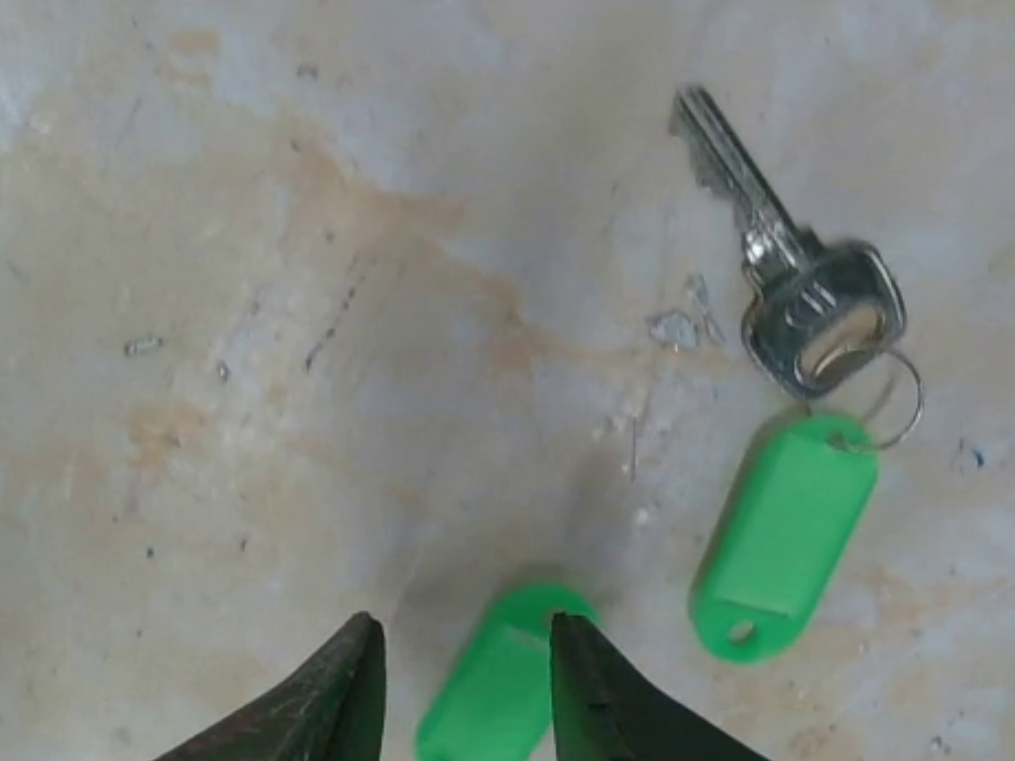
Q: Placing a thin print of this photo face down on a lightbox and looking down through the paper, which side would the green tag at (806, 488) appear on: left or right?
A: left
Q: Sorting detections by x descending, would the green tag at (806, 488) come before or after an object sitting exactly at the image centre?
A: before
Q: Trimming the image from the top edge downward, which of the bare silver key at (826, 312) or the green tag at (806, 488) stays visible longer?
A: the green tag
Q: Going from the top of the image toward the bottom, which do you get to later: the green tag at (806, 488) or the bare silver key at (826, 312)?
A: the green tag
